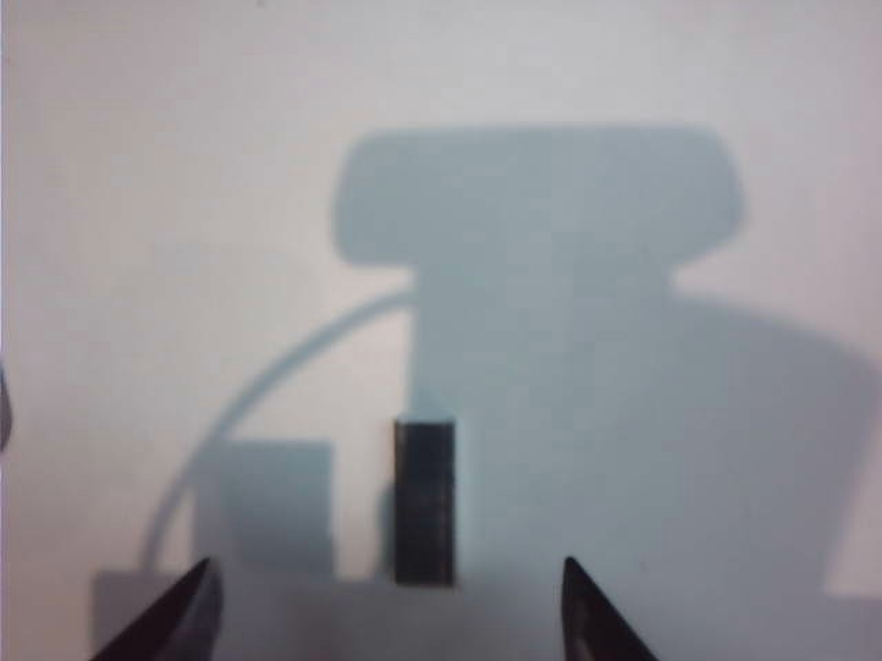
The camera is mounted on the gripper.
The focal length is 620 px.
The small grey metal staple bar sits 3.6 cm from the gripper's fingertips.
